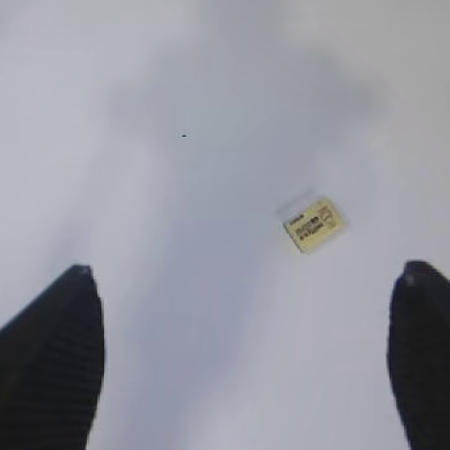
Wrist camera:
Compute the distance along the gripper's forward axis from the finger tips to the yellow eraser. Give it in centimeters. ~25.2 cm
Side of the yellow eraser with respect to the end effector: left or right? Right
